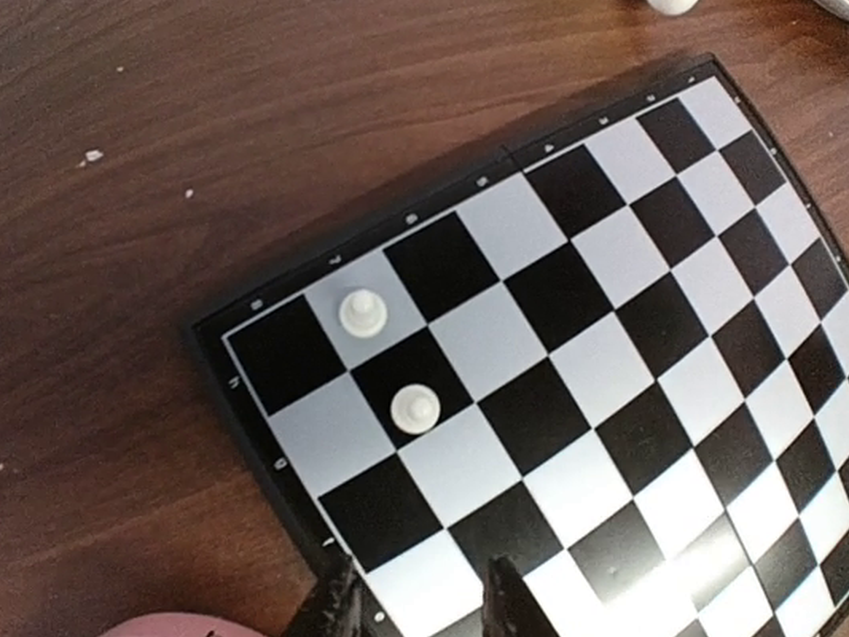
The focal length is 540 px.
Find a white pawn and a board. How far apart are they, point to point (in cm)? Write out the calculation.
White pawn: pixel (362, 309), depth: about 18.1 cm
Board: pixel (631, 314), depth: about 19.3 cm
Difference across the image: about 10.0 cm
Depth difference = 19.3 - 18.1 = 1.2 cm
Total distance = sqrt(difference across the image^2 + depth difference^2) = sqrt(10.0^2 + 1.2^2) = 10.1 cm
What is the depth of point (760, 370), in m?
0.193
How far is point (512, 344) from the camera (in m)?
0.187
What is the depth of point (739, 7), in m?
0.265
